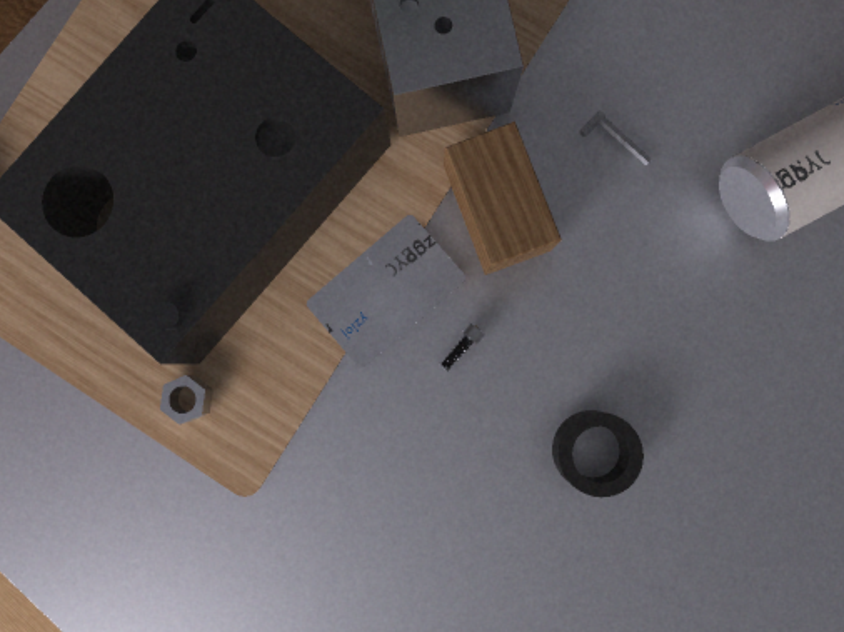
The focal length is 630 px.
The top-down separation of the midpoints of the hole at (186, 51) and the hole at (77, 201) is 101 mm.
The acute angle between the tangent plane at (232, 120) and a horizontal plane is 0°.
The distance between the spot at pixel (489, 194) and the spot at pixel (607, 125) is 97 mm.
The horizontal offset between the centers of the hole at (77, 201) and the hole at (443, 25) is 218 mm.
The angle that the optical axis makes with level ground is 85°.
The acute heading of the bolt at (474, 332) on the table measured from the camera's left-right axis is 48°.
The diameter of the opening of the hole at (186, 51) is 12 mm.
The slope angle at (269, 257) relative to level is 90°.
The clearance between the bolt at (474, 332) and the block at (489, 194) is 30 mm.
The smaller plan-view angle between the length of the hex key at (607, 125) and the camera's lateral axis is 44°.
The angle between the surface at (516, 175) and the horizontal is 0°.
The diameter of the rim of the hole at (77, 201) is 40 mm.
